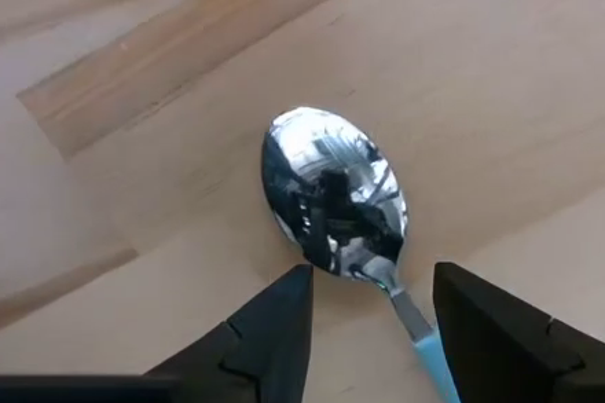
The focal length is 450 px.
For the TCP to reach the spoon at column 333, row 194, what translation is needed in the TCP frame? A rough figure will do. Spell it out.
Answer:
left eleven millimetres; up twenty-four millimetres; back one millimetre
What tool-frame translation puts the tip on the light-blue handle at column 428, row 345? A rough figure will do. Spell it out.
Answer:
right fourteen millimetres; down twenty-two millimetres; forward five millimetres
